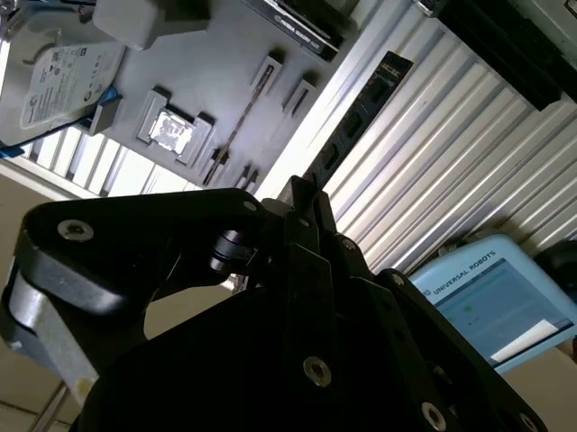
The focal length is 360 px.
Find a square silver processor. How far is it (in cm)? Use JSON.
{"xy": [171, 132], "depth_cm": 34.6}
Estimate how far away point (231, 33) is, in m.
0.31
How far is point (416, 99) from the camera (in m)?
0.34
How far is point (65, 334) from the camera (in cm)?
6.6
